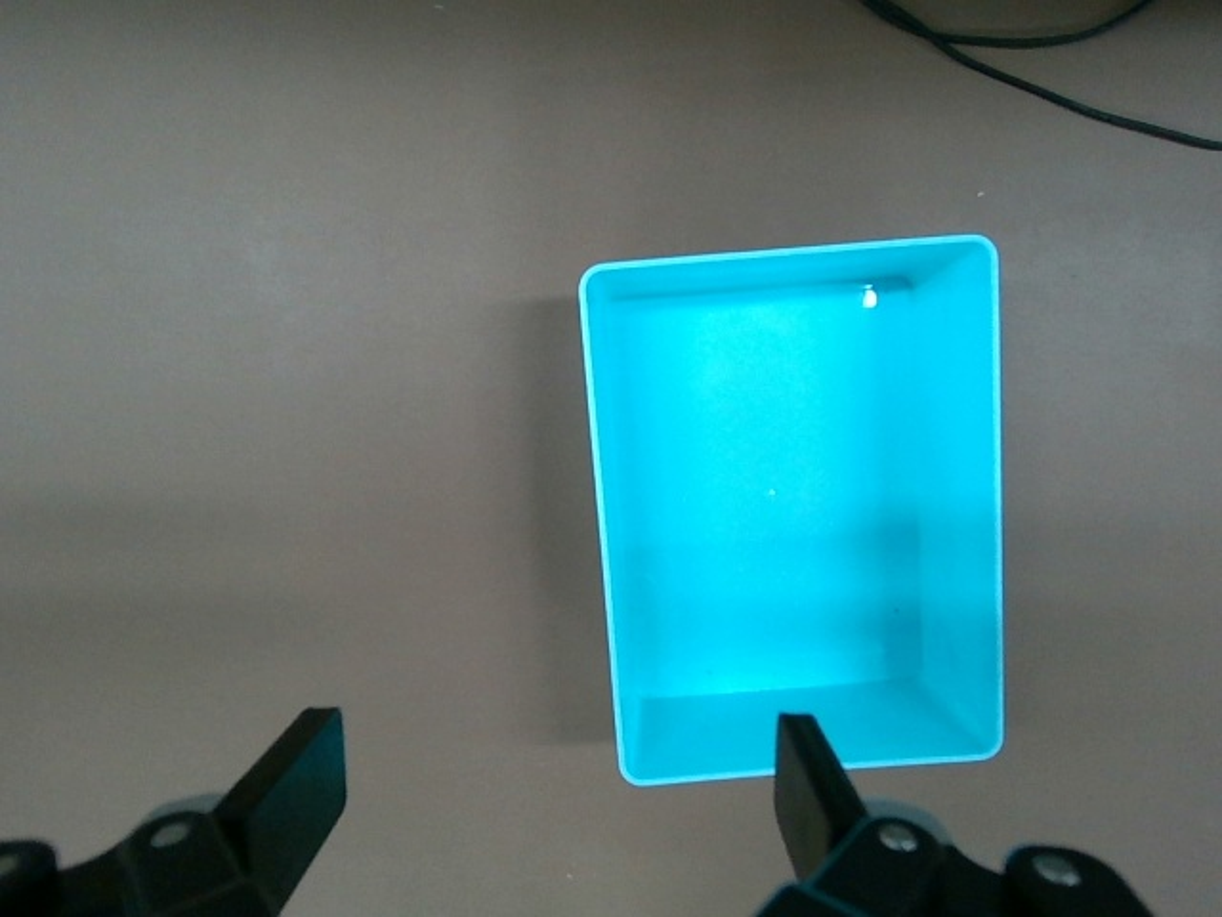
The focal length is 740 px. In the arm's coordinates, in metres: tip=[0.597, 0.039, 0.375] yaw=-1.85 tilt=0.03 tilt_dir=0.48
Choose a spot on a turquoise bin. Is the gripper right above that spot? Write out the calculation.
Turquoise bin: pixel (795, 402)
Going straight down, the gripper lands at: (601, 521)
Offset right in the picture: about 0.135 m
Offset up in the picture: about 0.065 m
Picture right, in the arm's axes = (cos(yaw), sin(yaw)) = (cos(-1.85), sin(-1.85)) = (-0.276, -0.961)
Picture up, in the arm's axes = (-sin(yaw), cos(yaw)) = (0.961, -0.276)
Move = offset right * picture right + offset up * picture up = 0.135 * (-0.276, -0.961) + 0.065 * (0.961, -0.276) = (0.025, -0.148) m
Goal = tip + move = (0.597, 0.039) + (0.025, -0.148) = (0.622, -0.109) m
Length of the move = sqrt(0.025^2 + (-0.148)^2) = 0.150 m
Lined up (within 0.02 m)? 0.150 >= 0.02, so no
